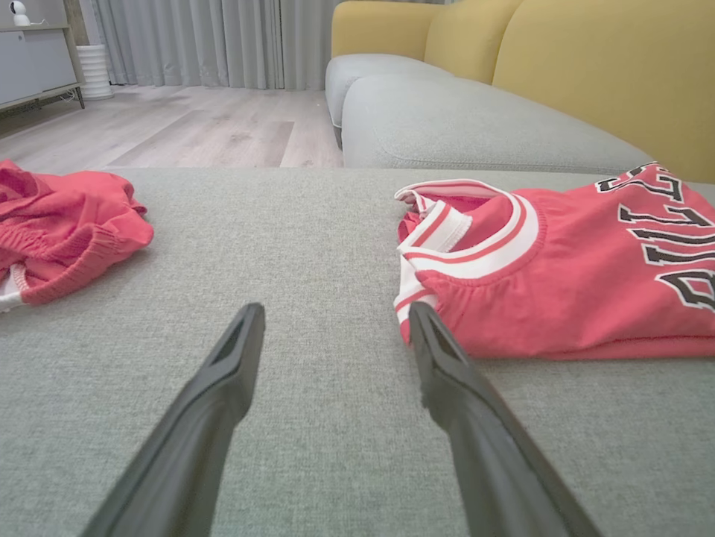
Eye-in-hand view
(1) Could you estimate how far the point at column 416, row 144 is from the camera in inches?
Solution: 25.8 inches
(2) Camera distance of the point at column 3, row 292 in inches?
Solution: 7.8 inches
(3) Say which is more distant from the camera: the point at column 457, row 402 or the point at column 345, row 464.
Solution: the point at column 345, row 464
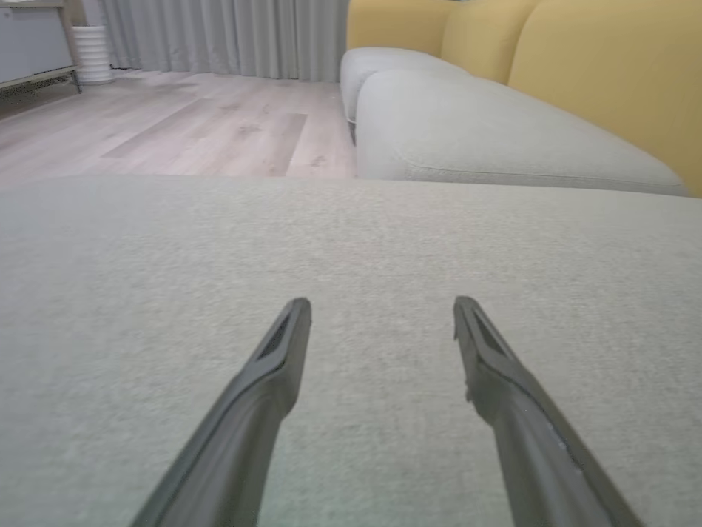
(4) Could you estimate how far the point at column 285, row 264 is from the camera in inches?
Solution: 9.1 inches
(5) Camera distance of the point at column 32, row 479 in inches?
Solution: 5.0 inches
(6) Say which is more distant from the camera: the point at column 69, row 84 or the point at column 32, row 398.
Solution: the point at column 69, row 84
